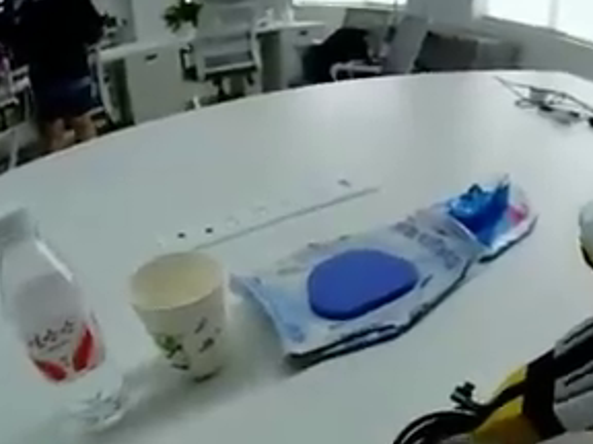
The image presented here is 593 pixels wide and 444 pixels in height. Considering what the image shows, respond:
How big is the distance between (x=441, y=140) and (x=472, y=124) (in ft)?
0.498

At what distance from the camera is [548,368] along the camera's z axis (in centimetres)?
22.7

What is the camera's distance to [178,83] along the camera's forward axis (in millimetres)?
2972

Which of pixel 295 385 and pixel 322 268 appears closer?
pixel 295 385

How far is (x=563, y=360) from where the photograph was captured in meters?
0.222

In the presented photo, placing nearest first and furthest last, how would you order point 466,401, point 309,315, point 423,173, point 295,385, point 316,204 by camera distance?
1. point 466,401
2. point 295,385
3. point 309,315
4. point 316,204
5. point 423,173

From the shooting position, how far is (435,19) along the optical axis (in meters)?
2.801

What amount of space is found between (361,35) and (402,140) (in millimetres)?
2023

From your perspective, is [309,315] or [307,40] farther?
[307,40]

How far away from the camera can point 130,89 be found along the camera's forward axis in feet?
9.142

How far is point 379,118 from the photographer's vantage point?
2.842 ft

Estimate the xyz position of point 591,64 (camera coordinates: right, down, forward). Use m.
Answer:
(1.557, -0.942, 1.884)

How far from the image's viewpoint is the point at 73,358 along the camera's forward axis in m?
0.241

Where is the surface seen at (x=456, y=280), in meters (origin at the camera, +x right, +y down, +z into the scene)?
(0.149, 0.053, 0.387)

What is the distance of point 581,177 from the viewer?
61.7 cm

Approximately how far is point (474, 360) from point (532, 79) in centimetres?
142.4

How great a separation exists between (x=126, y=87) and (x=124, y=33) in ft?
10.347
